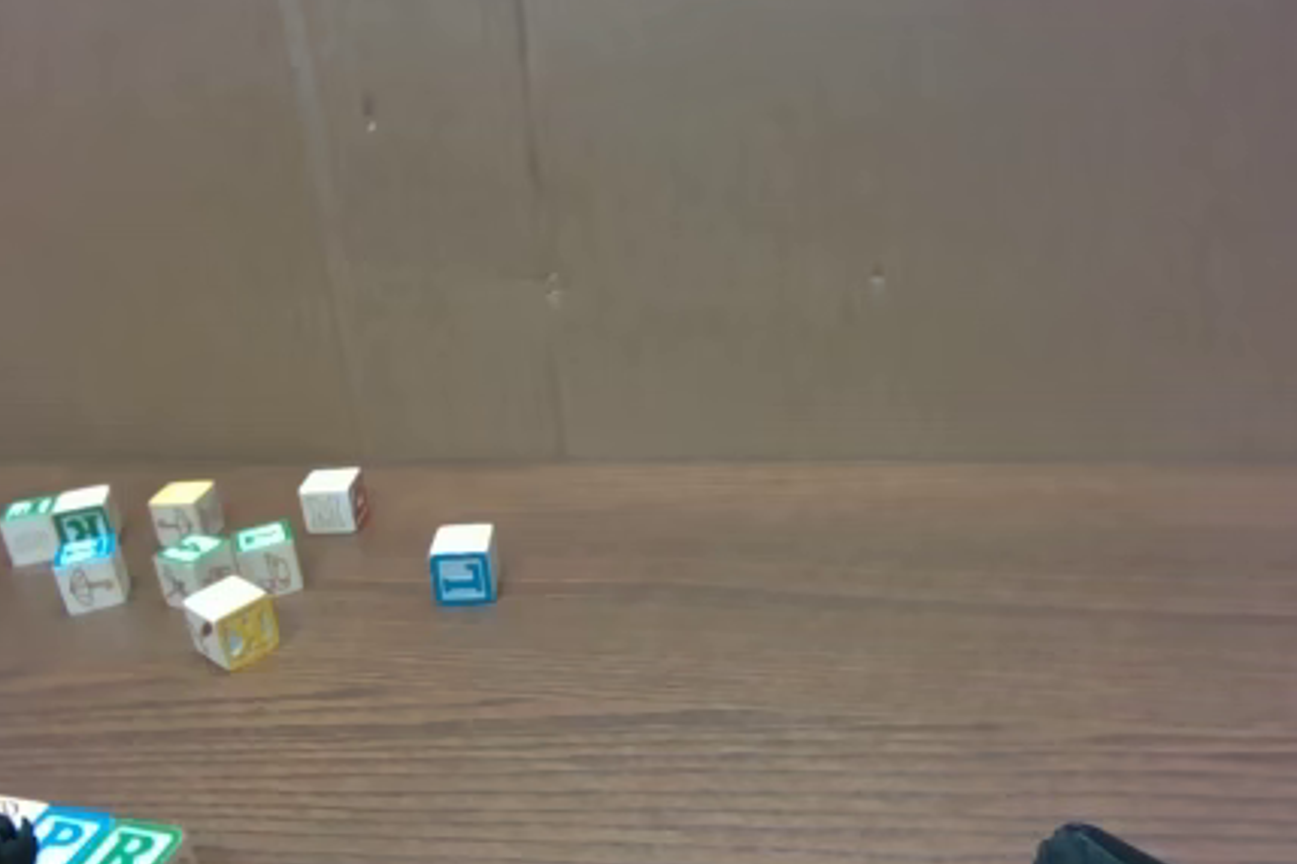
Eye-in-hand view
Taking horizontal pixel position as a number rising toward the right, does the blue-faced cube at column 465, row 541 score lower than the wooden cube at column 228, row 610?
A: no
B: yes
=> A
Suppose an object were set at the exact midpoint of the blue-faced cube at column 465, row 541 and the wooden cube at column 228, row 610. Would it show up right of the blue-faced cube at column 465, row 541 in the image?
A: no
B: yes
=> A
